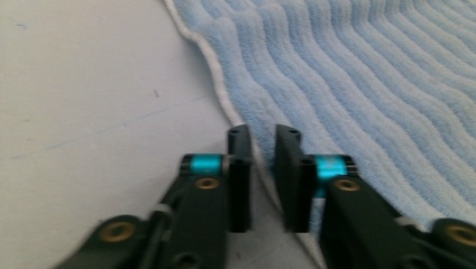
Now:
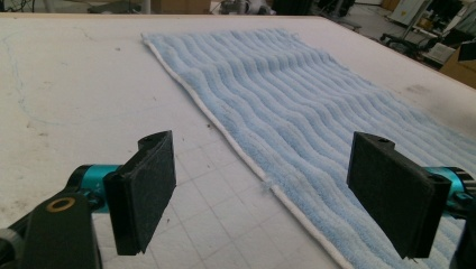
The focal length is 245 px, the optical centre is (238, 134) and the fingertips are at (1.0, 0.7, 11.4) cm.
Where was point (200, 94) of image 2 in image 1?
[227, 78]
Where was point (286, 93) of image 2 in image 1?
[377, 71]
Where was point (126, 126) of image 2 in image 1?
[102, 157]
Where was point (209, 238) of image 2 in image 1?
out of view
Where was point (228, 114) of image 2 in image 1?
[269, 121]
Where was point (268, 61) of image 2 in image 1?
[353, 3]
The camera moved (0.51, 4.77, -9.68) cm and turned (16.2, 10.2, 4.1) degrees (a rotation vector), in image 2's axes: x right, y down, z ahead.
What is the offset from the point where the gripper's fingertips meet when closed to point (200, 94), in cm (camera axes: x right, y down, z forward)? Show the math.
In image 1: (227, 78)
Lens distortion: small
Corrected for the turn = (227, 78) rotated by (-16.2, -10.2, -4.1) degrees = (181, 150)
Parallax in y = 150 − 94 = 56 px
Pixels from centre = 150 − 134 = 16 px
Depth = (focal length × move down − pixels from centre × move ahead) ÷ parallax = (245 × 4.77 − 16 × (-9.68)) ÷ 56 = (1168.65 − (-154.88)) ÷ 56 = 1323.53 ÷ 56 = 23.6 cm
Right of the camera = (x − centre x) × depth ÷ focal length = (200 − 238) × 23.6 ÷ 245 = -3.7 cm
Down from the camera = (y − centre y) × depth ÷ focal length = (94 − 134) × 23.6 ÷ 245 = -3.9 cm
Offset = (right, down, depth) − fingertips = (-3.7, -3.9, 23.6) − (1.0, 0.7, 11.4) = (-4.7, -4.6, 12.2) cm
Between the fingers? no
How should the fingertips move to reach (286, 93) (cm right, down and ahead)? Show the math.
In image 1: (377, 71)
Lens distortion: small
Corrected for the turn = (377, 71) rotated by (-16.2, -10.2, -4.1) degrees = (319, 137)
Parallax in y = 137 − 93 = 44 px
Pixels from centre = 137 − 134 = 3 px
Depth = (focal length × move down − pixels from centre × move ahead) ÷ parallax = (245 × 4.77 − 3 × (-9.68)) ÷ 44 = (1168.65 − (-29.04)) ÷ 44 = 1197.69 ÷ 44 = 27.2 cm
Right of the camera = (x − centre x) × depth ÷ focal length = (286 − 238) × 27.2 ÷ 245 = 5.3 cm
Down from the camera = (y − centre y) × depth ÷ focal length = (93 − 134) × 27.2 ÷ 245 = -4.6 cm
Offset = (right, down, depth) − fingertips = (5.3, -4.6, 27.2) − (1.0, 0.7, 11.4) = (4.3, -5.3, 15.8) cm
Between the fingers? no
